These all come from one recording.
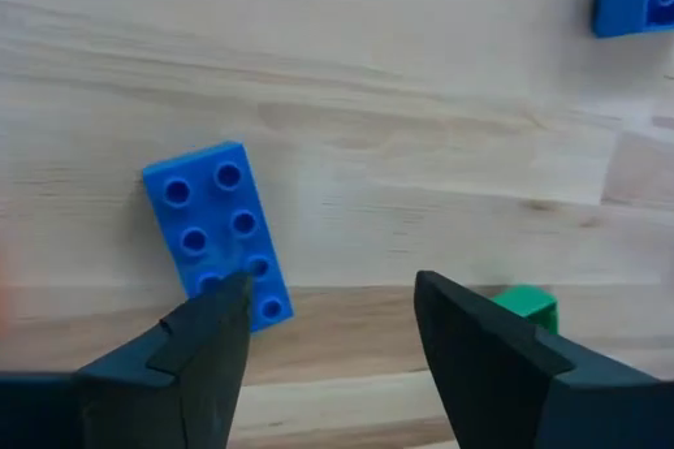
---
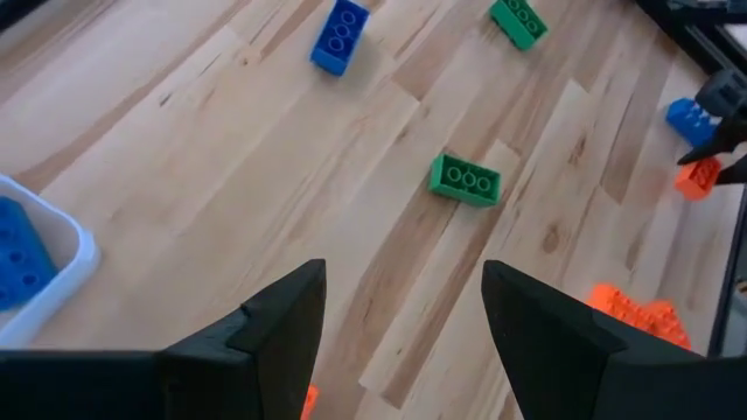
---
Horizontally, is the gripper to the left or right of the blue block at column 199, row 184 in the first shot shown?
right
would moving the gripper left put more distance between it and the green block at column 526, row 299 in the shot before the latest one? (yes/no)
yes
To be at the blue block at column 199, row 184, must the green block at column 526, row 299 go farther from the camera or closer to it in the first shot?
closer
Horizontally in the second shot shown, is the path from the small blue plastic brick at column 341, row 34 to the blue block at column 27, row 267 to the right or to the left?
left
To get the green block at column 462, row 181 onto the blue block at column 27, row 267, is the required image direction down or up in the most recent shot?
down
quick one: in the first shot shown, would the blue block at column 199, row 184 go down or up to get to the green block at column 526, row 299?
down
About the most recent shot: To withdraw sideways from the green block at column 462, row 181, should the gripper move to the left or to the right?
left
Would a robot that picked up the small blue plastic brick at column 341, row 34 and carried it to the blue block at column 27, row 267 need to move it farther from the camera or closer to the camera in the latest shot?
closer
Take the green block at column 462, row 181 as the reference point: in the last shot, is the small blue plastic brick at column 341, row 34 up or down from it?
up
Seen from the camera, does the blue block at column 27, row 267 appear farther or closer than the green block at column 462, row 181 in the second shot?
closer
